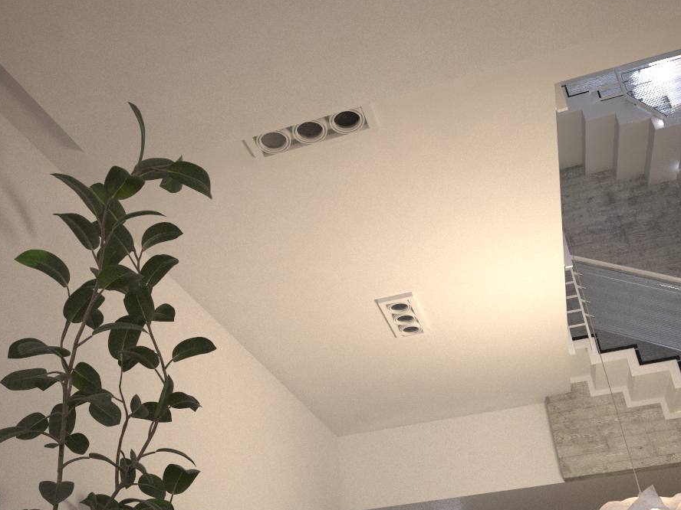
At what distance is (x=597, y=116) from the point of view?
7159 millimetres

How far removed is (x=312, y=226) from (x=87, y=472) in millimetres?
1851

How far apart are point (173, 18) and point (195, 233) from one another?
1.60 m

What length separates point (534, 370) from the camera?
20.1 feet

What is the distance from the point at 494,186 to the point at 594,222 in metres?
4.13

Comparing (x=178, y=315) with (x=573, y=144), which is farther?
(x=573, y=144)

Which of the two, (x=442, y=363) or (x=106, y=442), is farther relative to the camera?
(x=442, y=363)

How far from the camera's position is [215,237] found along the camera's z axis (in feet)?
13.6

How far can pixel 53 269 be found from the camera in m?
2.73

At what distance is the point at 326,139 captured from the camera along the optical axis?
136 inches

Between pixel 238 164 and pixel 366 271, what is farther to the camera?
pixel 366 271

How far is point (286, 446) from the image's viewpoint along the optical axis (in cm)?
577

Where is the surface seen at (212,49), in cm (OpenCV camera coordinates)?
(-53, -84, 285)

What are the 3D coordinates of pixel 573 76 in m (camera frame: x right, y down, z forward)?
(1.09, -0.84, 3.27)

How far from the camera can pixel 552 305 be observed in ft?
16.8

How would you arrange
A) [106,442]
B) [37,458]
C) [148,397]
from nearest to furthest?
[37,458] → [106,442] → [148,397]

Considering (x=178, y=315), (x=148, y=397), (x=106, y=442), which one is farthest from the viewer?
(x=178, y=315)

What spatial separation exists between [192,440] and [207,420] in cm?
27

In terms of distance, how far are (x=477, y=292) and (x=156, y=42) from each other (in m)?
2.94

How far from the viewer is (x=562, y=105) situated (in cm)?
347

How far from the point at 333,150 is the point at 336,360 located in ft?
8.38

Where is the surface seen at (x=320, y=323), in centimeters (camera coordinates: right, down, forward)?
(-15, 52, 513)

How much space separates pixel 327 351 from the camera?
5.53 metres
